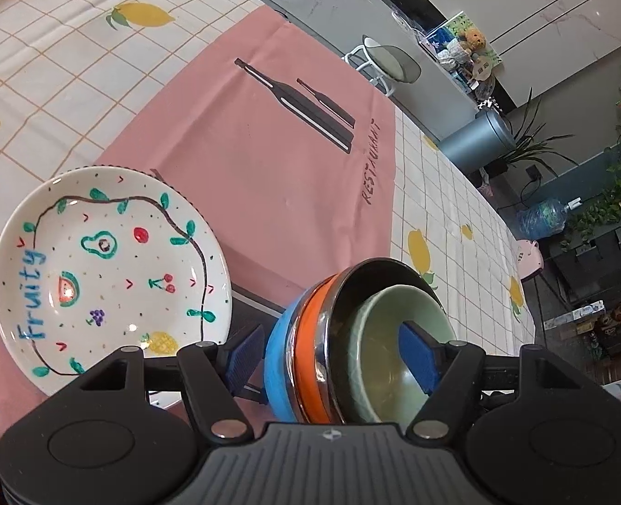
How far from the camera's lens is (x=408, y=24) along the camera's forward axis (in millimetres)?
1528

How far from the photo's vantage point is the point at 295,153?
0.35 meters

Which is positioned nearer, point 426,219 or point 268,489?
point 268,489

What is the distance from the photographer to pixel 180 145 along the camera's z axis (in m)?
0.27

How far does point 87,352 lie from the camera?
0.15 metres

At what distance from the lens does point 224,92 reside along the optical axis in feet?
1.05

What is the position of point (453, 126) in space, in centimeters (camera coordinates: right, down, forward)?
(81.9, -72.7, 177.1)

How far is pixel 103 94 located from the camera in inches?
9.08

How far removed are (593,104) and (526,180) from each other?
0.84m

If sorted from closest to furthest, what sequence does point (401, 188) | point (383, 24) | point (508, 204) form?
point (401, 188)
point (383, 24)
point (508, 204)

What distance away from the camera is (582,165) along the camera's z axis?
196.7 cm

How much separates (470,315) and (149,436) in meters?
0.49

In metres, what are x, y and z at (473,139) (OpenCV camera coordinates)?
(0.856, -0.594, 1.601)

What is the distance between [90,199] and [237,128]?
172mm

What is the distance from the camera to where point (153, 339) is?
18.0 centimetres

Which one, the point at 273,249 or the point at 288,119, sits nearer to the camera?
the point at 273,249

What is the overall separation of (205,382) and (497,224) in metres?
0.79
